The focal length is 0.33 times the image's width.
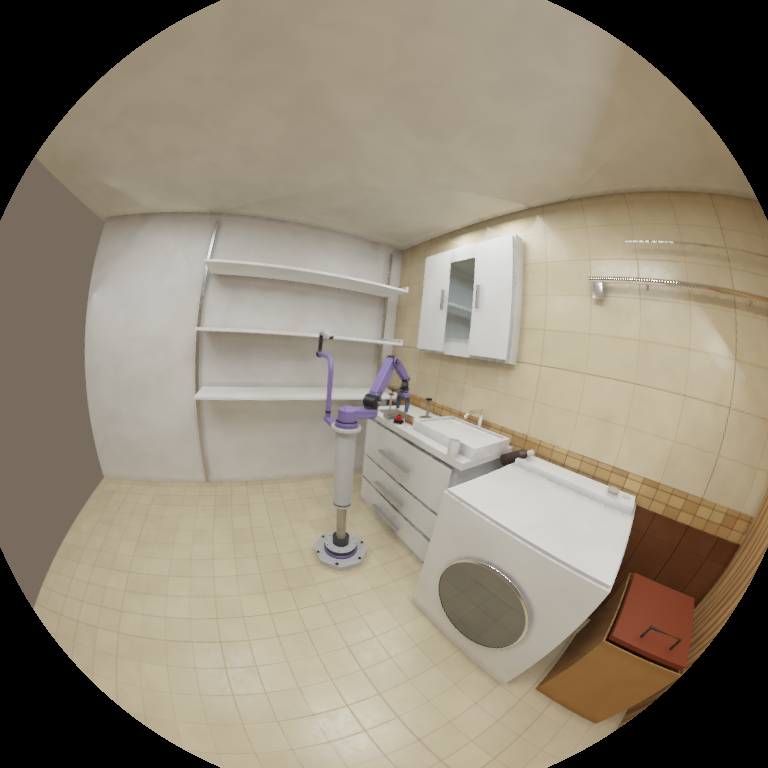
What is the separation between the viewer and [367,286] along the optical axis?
83.78 inches

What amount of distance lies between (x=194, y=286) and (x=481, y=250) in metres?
2.322

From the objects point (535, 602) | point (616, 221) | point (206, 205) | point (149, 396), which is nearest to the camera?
point (535, 602)

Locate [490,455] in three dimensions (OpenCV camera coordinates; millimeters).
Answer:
(614, 412, 1323)

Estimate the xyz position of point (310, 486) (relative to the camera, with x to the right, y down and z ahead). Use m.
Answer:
(-0.734, 1.024, 2.298)

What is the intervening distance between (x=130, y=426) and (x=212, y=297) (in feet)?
4.762

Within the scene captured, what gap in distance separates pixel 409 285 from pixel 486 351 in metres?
1.288

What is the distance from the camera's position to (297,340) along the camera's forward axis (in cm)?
219.9

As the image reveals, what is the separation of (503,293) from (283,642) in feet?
7.759

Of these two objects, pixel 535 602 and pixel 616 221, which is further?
pixel 616 221

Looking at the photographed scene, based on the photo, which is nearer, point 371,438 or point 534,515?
point 534,515

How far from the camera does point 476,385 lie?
1753 millimetres

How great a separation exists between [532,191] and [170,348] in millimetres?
2953

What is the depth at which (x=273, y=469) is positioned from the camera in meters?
2.279

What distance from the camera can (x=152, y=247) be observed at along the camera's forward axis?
129.0 cm

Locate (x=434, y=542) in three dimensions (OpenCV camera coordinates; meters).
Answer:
(0.241, 0.757, 1.020)

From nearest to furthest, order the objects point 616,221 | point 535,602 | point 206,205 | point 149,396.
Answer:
point 535,602, point 616,221, point 206,205, point 149,396

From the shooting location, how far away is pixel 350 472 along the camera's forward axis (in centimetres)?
135.3

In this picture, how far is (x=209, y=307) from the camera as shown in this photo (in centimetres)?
172.5

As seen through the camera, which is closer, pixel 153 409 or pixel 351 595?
pixel 351 595

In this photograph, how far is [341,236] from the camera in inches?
86.20

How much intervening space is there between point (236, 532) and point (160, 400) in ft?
4.321

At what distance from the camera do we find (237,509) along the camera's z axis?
5.551 feet
